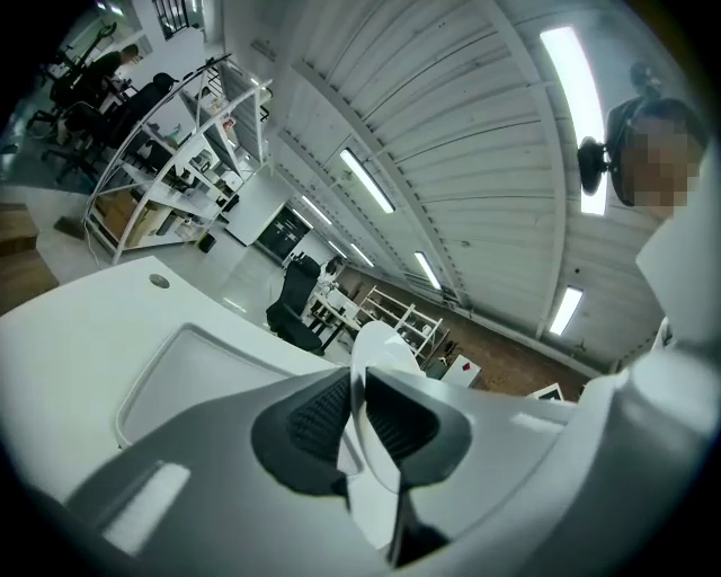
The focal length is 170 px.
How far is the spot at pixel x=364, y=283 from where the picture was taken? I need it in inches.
roughly 171.4 inches
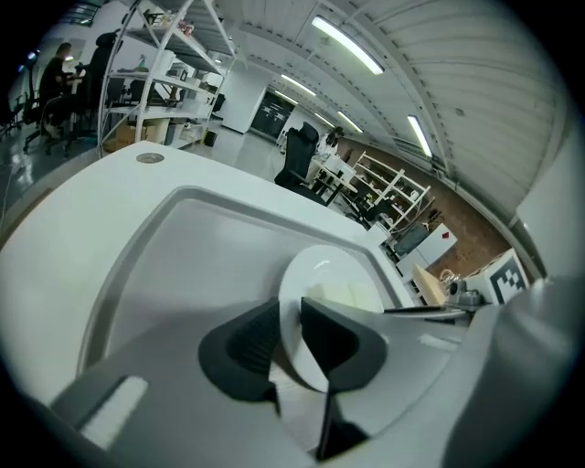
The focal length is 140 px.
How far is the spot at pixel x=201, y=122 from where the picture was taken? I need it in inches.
roughly 62.8 inches
